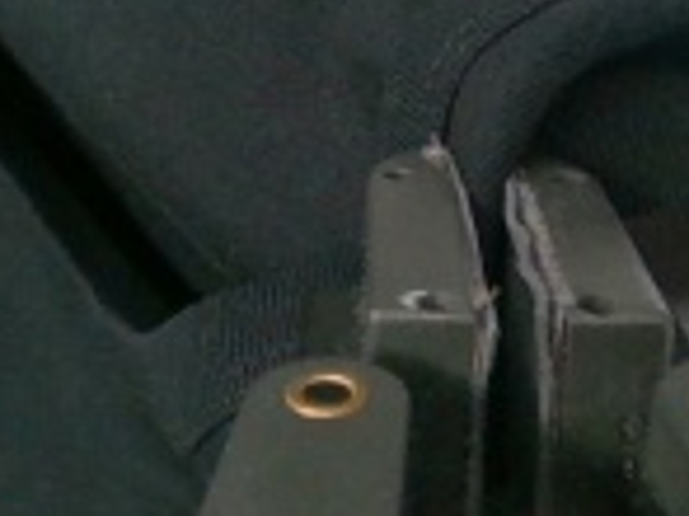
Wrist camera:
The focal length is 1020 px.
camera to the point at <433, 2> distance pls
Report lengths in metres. 0.119
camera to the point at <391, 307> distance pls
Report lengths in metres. 0.078
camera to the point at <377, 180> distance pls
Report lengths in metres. 0.098
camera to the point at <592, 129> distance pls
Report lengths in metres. 0.104
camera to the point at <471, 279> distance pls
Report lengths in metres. 0.081
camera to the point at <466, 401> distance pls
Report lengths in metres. 0.079
